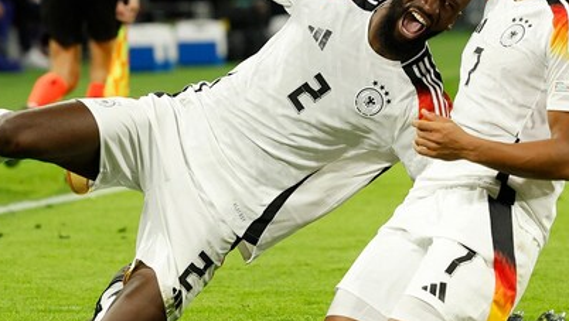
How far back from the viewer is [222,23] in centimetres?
2221

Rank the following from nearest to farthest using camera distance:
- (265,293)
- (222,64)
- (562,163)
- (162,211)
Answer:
(562,163)
(162,211)
(265,293)
(222,64)

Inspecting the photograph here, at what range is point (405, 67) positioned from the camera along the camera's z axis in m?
5.89

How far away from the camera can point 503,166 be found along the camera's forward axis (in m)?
5.19

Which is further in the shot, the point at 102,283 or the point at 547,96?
the point at 102,283

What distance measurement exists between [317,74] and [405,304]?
41.4 inches

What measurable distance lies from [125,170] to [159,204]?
184mm

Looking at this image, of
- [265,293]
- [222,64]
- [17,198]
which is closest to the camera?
[265,293]

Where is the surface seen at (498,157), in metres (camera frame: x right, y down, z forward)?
(0.67, -0.01, 5.16)

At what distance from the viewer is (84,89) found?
17294 mm

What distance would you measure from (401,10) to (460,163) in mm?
584

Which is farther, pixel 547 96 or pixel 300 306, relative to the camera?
pixel 300 306

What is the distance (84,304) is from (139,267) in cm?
97

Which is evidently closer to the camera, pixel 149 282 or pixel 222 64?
pixel 149 282

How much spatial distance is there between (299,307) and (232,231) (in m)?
1.02

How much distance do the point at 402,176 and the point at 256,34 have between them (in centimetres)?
1116

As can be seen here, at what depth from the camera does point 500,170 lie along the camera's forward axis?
17.2ft

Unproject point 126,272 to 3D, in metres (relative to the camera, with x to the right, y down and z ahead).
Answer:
(-0.60, 0.43, 6.23)

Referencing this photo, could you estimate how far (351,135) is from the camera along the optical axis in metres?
6.05

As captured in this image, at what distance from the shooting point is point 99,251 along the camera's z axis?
330 inches

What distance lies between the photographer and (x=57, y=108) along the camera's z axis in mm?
6043

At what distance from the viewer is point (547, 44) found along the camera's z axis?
17.7 feet

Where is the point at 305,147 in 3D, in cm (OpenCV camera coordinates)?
(8, -5, 607)
